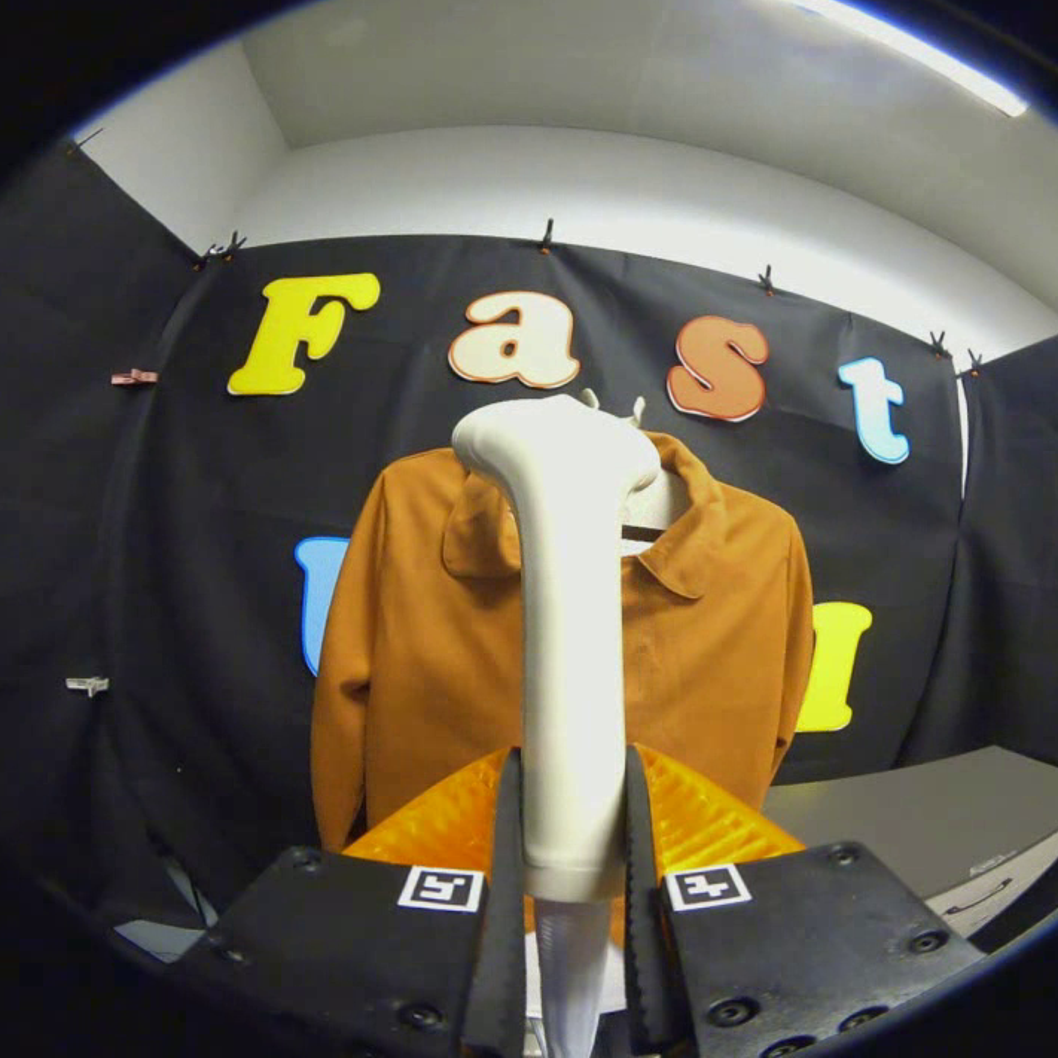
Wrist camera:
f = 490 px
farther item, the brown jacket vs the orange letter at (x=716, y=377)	The orange letter.
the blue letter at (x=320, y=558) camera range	73 cm.
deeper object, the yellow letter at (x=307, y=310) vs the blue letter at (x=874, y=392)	The blue letter.
